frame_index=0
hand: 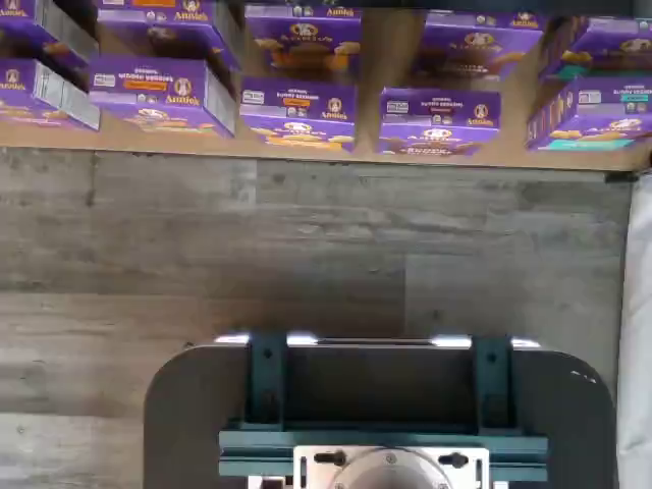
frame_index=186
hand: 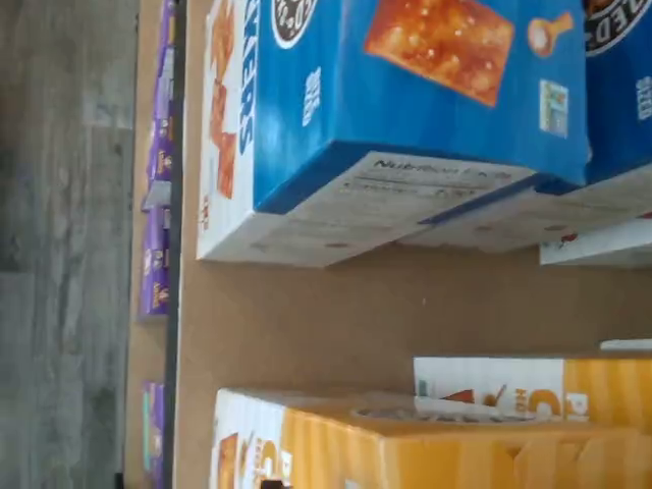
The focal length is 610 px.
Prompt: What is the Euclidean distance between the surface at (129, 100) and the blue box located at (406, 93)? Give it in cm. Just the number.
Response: 100.8

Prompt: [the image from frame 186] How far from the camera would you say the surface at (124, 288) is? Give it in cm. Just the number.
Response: 100.3

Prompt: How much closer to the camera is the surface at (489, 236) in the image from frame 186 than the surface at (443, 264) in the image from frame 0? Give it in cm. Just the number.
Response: 65.0

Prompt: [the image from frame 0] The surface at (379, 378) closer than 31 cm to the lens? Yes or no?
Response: No

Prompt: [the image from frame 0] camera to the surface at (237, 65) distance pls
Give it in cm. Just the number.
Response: 91.2

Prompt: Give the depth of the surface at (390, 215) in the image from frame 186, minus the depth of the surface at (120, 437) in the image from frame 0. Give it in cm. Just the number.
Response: -79.0

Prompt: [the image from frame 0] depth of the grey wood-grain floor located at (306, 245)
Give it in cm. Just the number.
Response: 99.7

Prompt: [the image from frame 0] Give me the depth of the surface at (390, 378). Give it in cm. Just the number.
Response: 66.6

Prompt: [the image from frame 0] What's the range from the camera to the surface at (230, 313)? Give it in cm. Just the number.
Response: 100.1

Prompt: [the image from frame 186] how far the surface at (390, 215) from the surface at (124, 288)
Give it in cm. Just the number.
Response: 87.0

